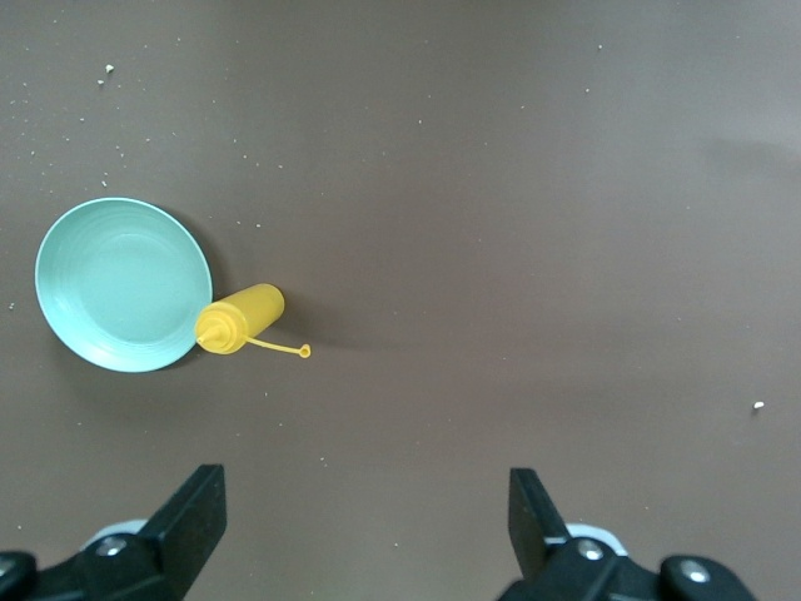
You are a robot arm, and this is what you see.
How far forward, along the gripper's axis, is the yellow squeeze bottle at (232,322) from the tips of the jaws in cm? 26.0 centimetres
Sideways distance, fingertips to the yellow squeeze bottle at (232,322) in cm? 13.6 centimetres left
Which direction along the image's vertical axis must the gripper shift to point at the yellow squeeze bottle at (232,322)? up
